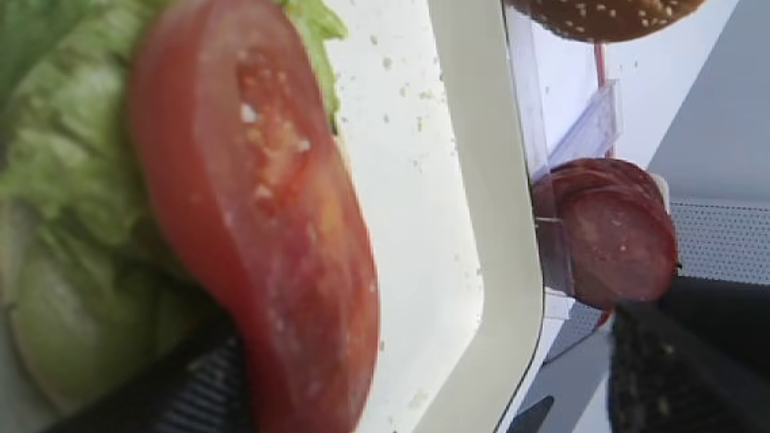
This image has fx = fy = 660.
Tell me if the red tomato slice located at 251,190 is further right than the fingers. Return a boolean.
False
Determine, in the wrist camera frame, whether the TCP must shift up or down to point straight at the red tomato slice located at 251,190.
Up
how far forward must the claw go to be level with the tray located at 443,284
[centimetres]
~12.0 centimetres
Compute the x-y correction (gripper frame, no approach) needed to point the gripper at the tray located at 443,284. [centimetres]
0.3 centimetres right; 5.4 centimetres down
